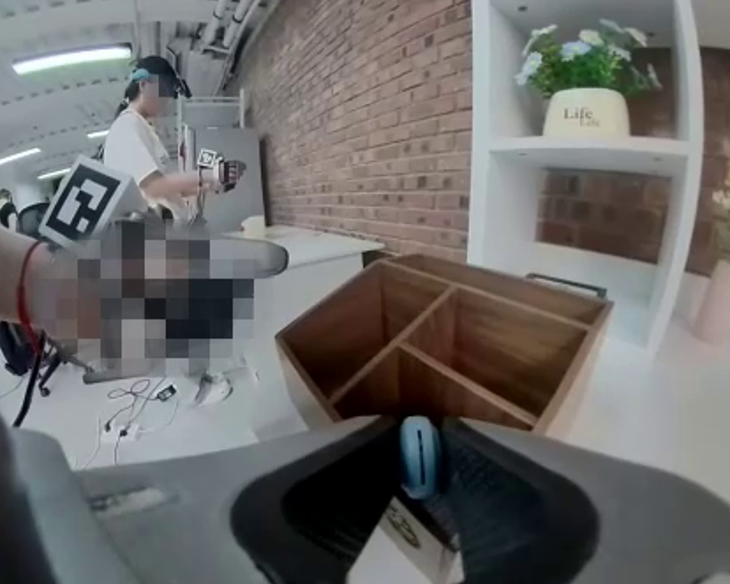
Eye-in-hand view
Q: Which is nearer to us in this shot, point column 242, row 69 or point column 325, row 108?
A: Point column 325, row 108 is closer.
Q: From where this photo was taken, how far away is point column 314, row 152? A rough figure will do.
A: I'd say 138 cm.
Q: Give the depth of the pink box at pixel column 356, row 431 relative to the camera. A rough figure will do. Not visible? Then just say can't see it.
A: can't see it
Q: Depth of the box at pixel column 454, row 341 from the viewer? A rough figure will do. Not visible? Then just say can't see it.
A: The box at pixel column 454, row 341 sits about 19 cm away.
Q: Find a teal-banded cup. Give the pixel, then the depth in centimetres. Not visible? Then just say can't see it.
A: can't see it
